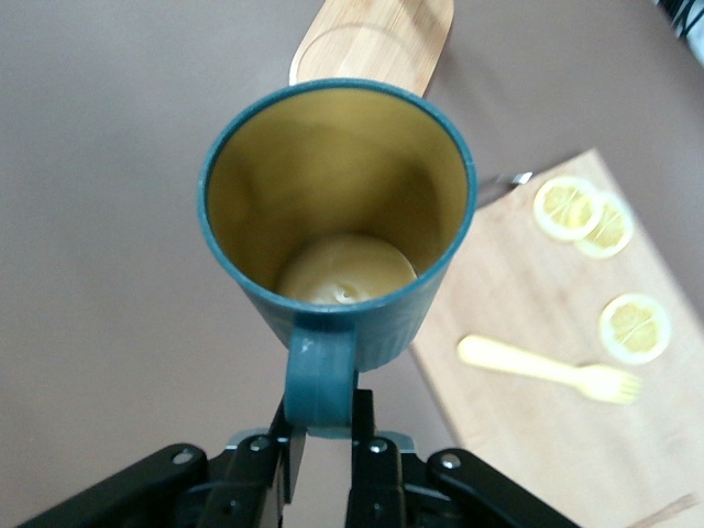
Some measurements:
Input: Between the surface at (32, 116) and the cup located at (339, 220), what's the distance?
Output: 432mm
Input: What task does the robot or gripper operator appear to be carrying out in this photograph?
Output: Picking up or moving a mug
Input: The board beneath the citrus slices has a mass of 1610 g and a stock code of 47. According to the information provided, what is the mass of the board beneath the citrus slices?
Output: 1610 g
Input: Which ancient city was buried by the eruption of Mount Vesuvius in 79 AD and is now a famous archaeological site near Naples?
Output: The ancient city of Pompeii was buried by the eruption.
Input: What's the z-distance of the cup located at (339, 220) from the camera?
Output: 190mm
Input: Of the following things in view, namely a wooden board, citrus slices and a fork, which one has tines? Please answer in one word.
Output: Fork
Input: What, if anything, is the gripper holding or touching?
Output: The handle of a blue mug
